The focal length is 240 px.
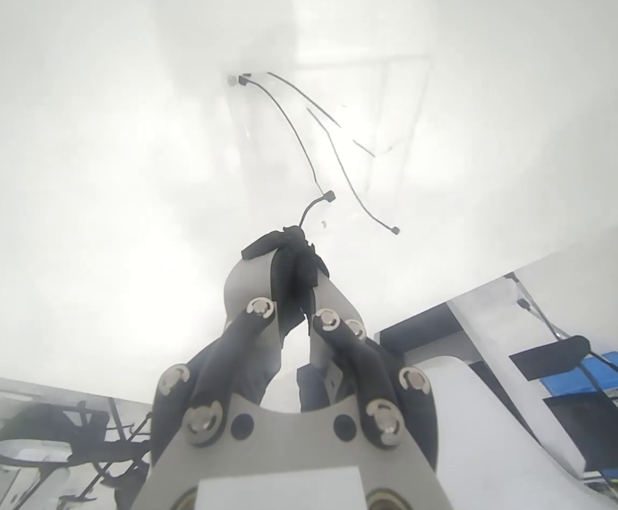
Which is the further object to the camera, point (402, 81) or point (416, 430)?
point (402, 81)

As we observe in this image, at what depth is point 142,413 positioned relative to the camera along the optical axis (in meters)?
2.303

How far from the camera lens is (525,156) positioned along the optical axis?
195 mm

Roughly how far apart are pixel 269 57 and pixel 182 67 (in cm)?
4.9

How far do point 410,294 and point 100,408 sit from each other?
10.053ft

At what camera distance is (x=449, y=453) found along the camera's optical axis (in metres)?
0.293

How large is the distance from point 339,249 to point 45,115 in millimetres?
224

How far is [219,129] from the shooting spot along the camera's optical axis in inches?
5.99

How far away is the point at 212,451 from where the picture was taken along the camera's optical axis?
0.056 m

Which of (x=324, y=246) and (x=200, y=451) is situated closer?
(x=200, y=451)

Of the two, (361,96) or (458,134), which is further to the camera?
(458,134)

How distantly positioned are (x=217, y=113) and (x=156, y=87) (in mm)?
34

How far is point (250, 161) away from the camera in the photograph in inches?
6.61

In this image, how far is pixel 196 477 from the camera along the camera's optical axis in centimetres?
5.3

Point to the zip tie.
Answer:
[318, 201]

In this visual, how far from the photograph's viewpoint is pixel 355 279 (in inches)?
10.45

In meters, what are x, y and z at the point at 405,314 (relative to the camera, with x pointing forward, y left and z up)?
(0.325, -0.127, -0.079)

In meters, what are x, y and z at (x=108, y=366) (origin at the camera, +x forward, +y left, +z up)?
(0.319, 0.283, -0.157)
